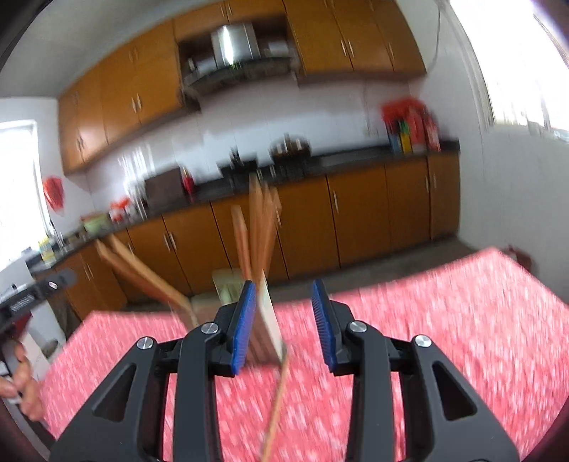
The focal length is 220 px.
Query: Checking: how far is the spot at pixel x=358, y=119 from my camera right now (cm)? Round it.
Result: Estimated at 166cm.
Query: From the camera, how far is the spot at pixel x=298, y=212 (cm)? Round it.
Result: It's roughly 135cm from the lens.
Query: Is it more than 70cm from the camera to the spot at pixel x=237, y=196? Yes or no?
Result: yes
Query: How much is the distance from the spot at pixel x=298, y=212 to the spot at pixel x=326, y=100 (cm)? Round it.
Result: About 106cm apart.
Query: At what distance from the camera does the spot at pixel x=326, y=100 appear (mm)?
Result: Depth: 1602mm.
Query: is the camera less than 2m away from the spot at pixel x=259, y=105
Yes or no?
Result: yes
